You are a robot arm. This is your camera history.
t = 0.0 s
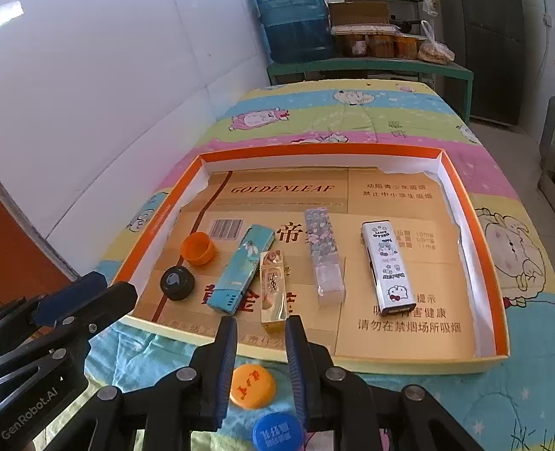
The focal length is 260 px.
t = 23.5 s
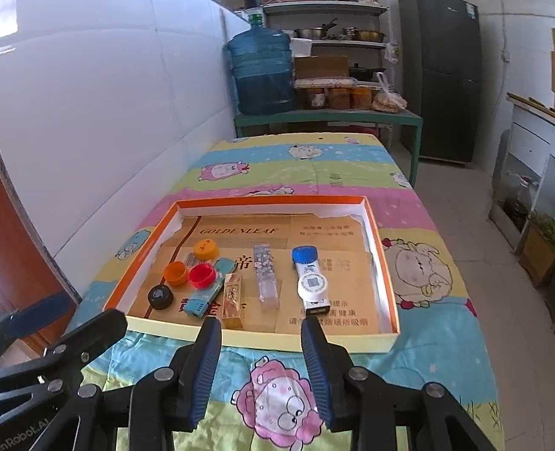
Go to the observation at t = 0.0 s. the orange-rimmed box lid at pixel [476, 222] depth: 17.0 centimetres.
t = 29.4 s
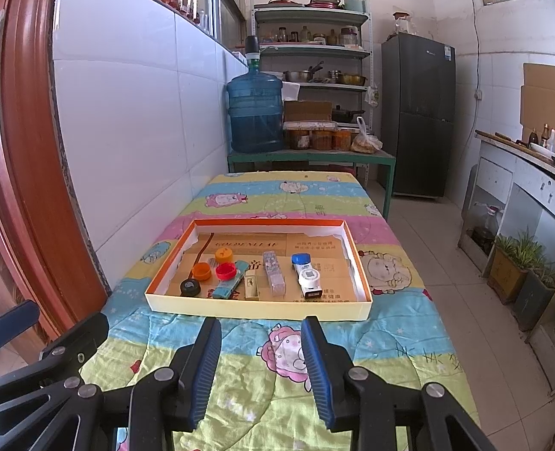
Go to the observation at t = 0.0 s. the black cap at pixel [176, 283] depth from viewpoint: 20.6 centimetres.
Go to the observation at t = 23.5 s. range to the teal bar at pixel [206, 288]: 27.4 centimetres.
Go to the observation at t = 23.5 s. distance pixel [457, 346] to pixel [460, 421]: 20.9 centimetres.
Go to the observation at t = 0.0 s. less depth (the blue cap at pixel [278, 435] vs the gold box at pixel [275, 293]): The blue cap.
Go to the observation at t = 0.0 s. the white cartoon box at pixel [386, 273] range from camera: 17.5 centimetres.
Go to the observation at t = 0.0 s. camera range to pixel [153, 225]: 24.7 centimetres.
